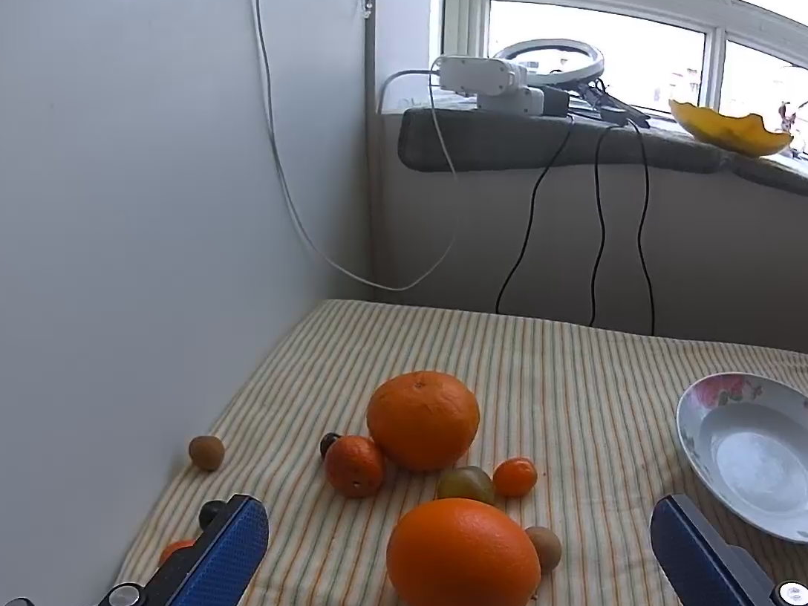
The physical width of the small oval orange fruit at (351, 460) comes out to four centimetres.
